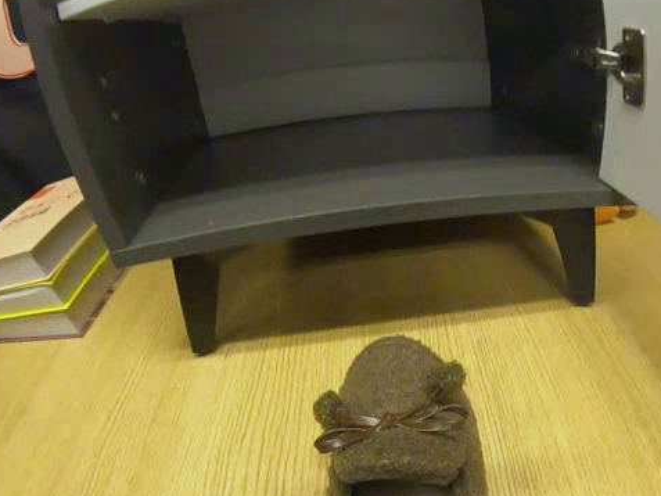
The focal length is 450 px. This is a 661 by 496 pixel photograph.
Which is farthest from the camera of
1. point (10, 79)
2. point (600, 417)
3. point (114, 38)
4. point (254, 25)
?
point (10, 79)

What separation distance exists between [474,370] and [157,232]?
21.7cm

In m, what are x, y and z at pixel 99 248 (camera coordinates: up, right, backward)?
(0.009, -0.229, -0.414)

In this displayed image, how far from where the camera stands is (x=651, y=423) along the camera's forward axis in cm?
18.7

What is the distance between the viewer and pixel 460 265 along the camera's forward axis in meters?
0.37

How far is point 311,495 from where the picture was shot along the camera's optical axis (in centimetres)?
19.0

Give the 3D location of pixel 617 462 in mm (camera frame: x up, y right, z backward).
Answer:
(-114, 148, -171)

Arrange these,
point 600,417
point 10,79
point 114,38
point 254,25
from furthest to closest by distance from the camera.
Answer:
point 10,79
point 254,25
point 114,38
point 600,417

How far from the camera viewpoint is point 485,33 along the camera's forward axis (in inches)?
17.50

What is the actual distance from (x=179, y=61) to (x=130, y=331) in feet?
1.01

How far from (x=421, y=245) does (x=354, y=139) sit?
126mm

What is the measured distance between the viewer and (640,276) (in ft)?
1.03

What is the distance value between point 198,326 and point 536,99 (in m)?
0.37

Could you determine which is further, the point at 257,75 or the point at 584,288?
the point at 257,75

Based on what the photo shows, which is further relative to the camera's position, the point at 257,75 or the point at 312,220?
the point at 257,75

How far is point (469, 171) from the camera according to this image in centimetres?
28.7

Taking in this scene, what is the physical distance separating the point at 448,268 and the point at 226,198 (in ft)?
0.61

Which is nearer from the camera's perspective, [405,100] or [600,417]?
[600,417]

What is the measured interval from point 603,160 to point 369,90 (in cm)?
29.8

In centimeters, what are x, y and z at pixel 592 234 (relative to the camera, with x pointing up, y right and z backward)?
(1.9, 17.7, -27.6)

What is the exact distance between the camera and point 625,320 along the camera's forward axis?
269 mm

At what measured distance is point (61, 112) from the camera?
0.21 meters

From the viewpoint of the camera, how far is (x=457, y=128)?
0.40 metres
